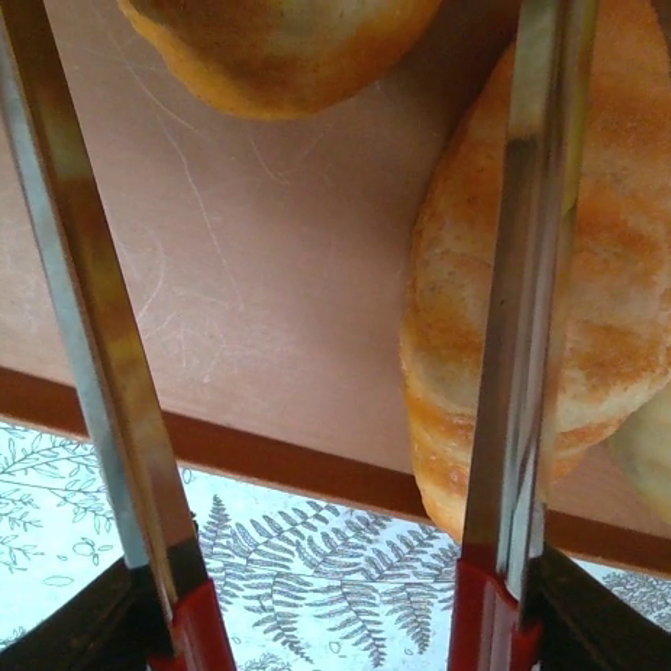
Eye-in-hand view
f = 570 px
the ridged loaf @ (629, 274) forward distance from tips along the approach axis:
3 centimeters.
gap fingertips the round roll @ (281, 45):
8 centimeters.
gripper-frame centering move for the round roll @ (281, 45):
1 centimeter to the left, 8 centimeters up.
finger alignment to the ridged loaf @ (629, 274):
6 centimeters to the right, 4 centimeters up.
